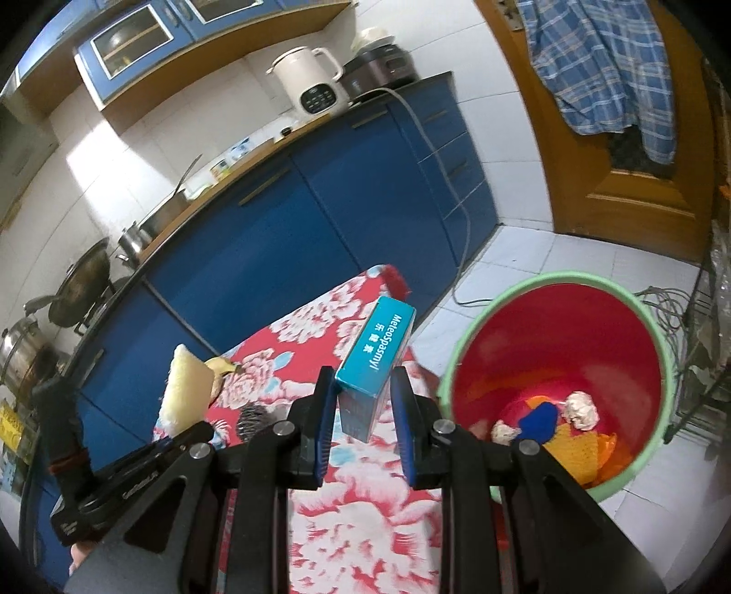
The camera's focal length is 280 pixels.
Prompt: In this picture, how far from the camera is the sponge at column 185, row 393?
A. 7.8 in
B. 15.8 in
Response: A

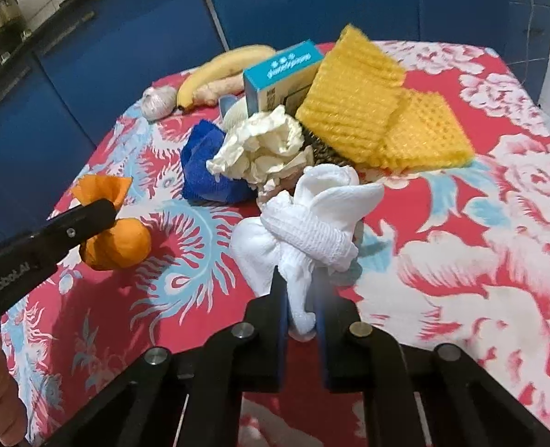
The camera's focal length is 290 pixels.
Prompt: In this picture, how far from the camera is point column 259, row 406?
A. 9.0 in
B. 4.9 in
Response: B

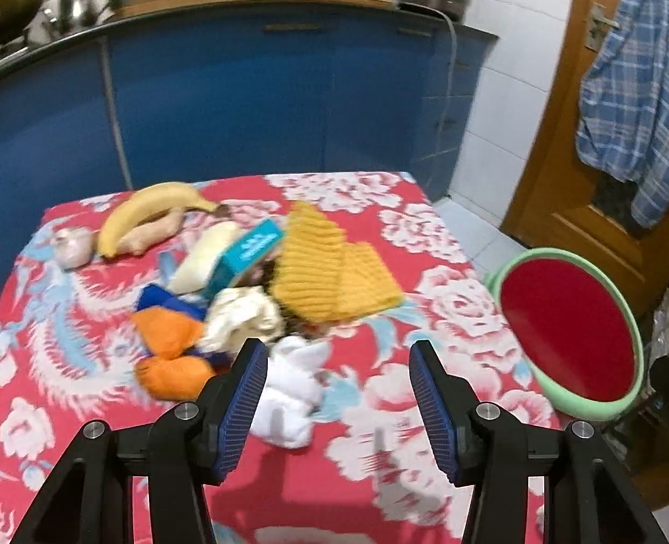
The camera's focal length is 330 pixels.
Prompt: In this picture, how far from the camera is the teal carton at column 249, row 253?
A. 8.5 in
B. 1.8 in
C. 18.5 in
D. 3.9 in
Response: A

